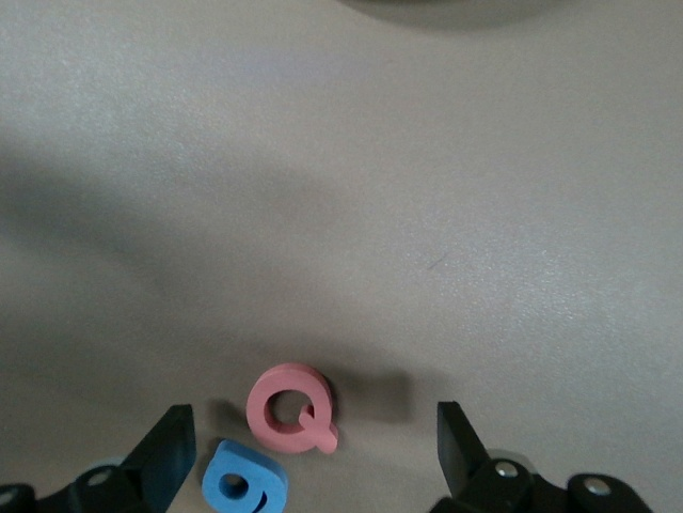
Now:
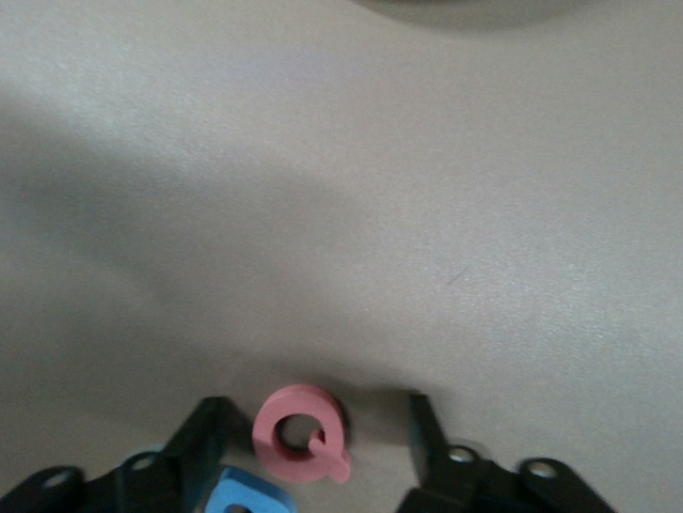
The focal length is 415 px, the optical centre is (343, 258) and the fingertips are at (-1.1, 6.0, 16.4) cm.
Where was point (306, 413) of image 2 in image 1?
[297, 389]
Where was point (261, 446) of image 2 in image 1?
[254, 419]
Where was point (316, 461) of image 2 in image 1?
[306, 433]
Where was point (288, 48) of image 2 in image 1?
[278, 46]
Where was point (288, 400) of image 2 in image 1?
[280, 377]
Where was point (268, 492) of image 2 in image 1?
[261, 462]
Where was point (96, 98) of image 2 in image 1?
[96, 94]
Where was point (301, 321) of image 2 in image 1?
[291, 303]
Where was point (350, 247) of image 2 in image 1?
[337, 234]
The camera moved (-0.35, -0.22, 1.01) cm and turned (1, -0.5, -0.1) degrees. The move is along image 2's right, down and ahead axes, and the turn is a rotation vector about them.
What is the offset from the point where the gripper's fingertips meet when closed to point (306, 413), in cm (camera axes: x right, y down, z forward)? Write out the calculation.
In image 1: (297, 389)
Lens distortion: small
Corrected for the turn = (297, 389) rotated by (-1, 0.5, 0.1) degrees = (300, 397)
Shift in y = 397 - 413 = -16 px
Pixels from centre = 397 - 258 = 139 px
Depth = (focal length * move down - pixels from centre * move ahead) / shift = (415 * (-0.22) - 139 * 1.01) / (-16) = (-91.3 - 140.39) / (-16) = -231.69 / (-16) = 14.5 cm
Right of the camera = (x - centre x) * depth / focal length = (306 - 343) * 14.5 / 415 = -1.3 cm
Down from the camera = (y - centre y) * depth / focal length = (413 - 258) * 14.5 / 415 = 5.4 cm
From the fingertips = (right, down, depth) - fingertips = (-1.3, 5.4, 14.5) - (-1.1, 6.0, 16.4) = (-0.2, -0.6, -1.9) cm
If I closed now, would that point be between the fingertips? yes
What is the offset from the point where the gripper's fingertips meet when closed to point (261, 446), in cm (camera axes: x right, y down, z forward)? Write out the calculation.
In image 1: (254, 419)
Lens distortion: small
Corrected for the turn = (254, 419) rotated by (-1, 0.5, 0.1) degrees = (257, 427)
Shift in y = 427 - 446 = -19 px
Pixels from centre = 427 - 258 = 169 px
Depth = (focal length * move down - pixels from centre * move ahead) / shift = (415 * (-0.22) - 169 * 1.01) / (-19) = (-91.3 - 170.69) / (-19) = -261.99 / (-19) = 13.8 cm
Right of the camera = (x - centre x) * depth / focal length = (261 - 343) * 13.8 / 415 = -2.7 cm
Down from the camera = (y - centre y) * depth / focal length = (446 - 258) * 13.8 / 415 = 6.3 cm
From the fingertips = (right, down, depth) - fingertips = (-2.7, 6.3, 13.8) - (-1.1, 6.0, 16.4) = (-1.6, 0.3, -2.6) cm
If I closed now, would that point be between the fingertips? maybe
